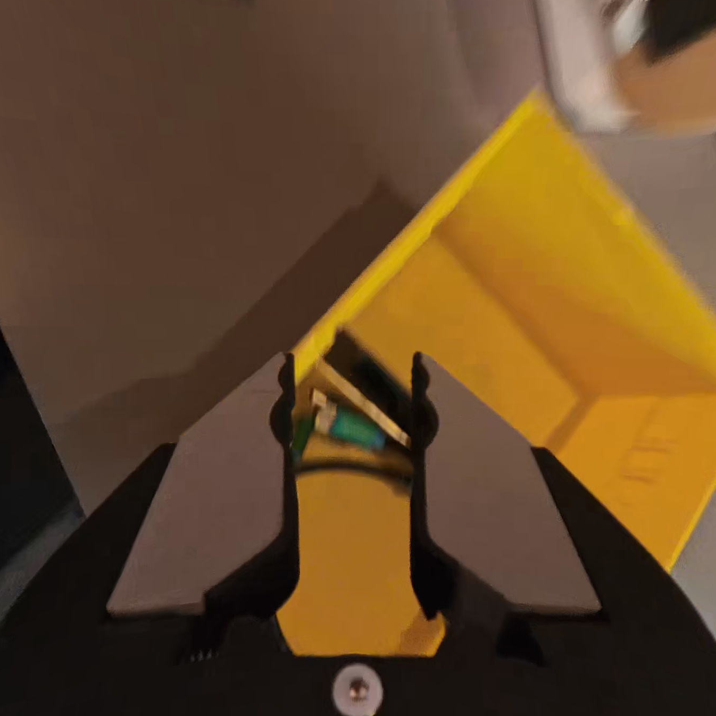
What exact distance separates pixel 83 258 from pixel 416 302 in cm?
20.1

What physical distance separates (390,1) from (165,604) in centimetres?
38.2

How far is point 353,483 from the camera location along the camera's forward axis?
26.9 centimetres

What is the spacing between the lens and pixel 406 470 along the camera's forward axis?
27.9cm

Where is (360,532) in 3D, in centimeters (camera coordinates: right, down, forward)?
(0.2, 11.3, 26.6)

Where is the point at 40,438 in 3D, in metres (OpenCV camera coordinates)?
(-0.209, 0.054, 0.277)

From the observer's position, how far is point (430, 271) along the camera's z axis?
0.992 ft

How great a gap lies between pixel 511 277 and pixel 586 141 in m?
0.152

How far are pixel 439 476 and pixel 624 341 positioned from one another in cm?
24.2

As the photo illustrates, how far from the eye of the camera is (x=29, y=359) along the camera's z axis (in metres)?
0.230

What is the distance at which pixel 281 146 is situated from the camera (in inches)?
11.20

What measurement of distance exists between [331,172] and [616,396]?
0.249 meters

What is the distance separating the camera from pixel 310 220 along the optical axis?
0.285m

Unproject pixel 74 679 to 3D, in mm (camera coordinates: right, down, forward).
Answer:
(-36, 41, 50)

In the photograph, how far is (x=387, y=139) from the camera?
0.306m

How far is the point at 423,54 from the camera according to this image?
0.321m

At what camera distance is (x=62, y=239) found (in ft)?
0.797
